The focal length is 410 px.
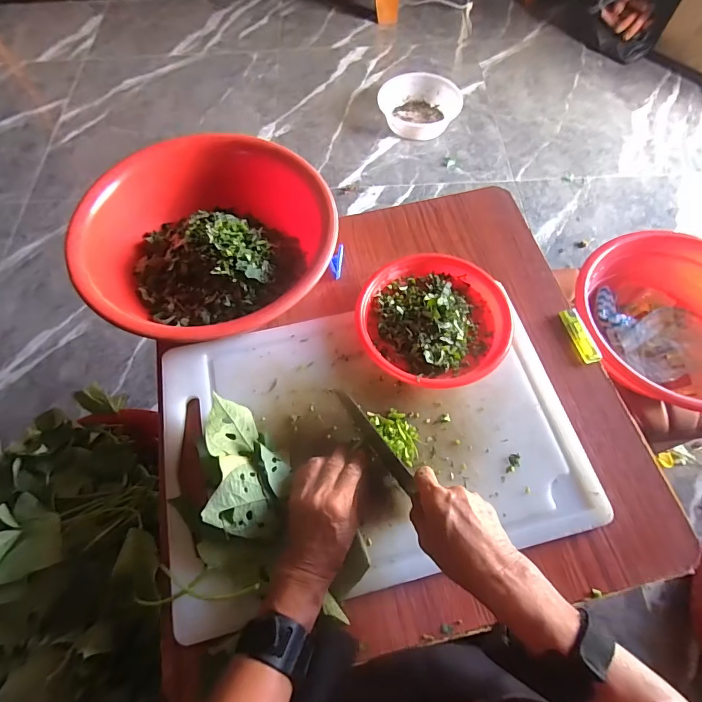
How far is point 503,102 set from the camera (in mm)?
1602

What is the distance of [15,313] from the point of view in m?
1.096

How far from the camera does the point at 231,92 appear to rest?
1.542 m

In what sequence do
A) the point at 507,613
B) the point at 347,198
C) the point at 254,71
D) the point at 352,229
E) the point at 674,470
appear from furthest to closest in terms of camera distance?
the point at 254,71 → the point at 347,198 → the point at 674,470 → the point at 352,229 → the point at 507,613

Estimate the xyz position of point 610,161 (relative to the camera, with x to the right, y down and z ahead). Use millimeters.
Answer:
(957, -701, 1505)

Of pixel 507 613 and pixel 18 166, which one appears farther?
pixel 18 166

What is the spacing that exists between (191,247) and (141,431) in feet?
0.977

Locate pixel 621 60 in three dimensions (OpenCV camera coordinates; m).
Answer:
(1.133, -1.217, 1.708)

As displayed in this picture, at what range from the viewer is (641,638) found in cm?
88.9

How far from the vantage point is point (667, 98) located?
5.535 ft

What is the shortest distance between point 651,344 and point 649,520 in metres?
0.336

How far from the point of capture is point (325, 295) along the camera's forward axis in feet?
2.014

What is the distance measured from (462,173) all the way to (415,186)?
192 millimetres

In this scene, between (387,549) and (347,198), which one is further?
(347,198)

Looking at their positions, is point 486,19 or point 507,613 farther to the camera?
point 486,19

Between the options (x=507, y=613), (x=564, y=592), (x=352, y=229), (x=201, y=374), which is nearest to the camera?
(x=507, y=613)

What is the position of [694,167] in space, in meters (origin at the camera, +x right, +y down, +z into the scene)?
(1.278, -0.682, 1.515)

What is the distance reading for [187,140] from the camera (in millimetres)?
590

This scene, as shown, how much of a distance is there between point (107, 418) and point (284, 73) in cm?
155.1

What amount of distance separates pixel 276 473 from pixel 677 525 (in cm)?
47.0

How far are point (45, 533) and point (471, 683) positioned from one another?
1.735ft

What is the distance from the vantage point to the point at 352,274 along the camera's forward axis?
0.626 metres

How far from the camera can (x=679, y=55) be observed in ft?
5.656
